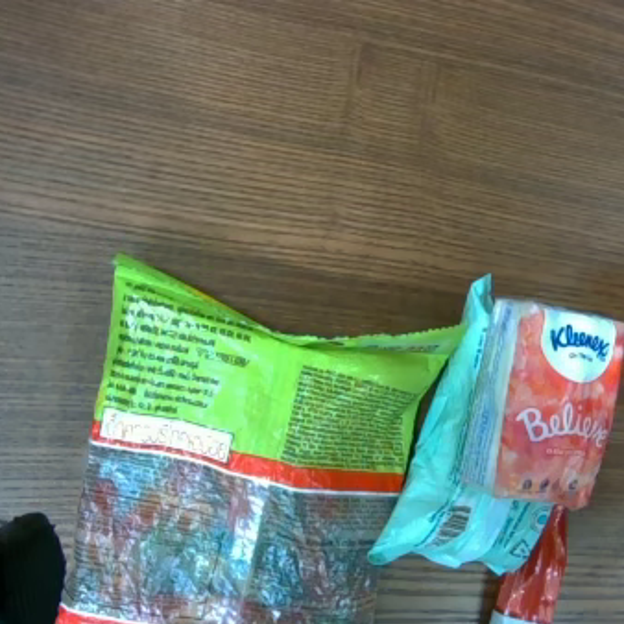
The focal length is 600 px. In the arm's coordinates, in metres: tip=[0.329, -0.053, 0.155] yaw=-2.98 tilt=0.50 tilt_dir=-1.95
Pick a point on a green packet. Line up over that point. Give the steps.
Green packet: at (253, 423)
Spot straight below the gripper: (264, 408)
Gap right in the picture: about -0.004 m
Gap up in the picture: about -0.005 m
Picture right, in the arm's axes = (cos(yaw), sin(yaw)) = (cos(-2.98), sin(-2.98)) = (-0.987, -0.161)
Picture up, in the arm's axes = (-sin(yaw), cos(yaw)) = (0.161, -0.987)
Move = gap right * picture right + gap up * picture up = -0.004 * (-0.987, -0.161) + (-0.005) * (0.161, -0.987) = (0.003, 0.006) m
Goal = tip + move = (0.329, -0.053) + (0.003, 0.006) = (0.332, -0.047) m
Length of the move = sqrt(0.003^2 + 0.006^2) = 0.007 m
Lined up before the move (within 0.02 m)? 0.007 < 0.02, so yes
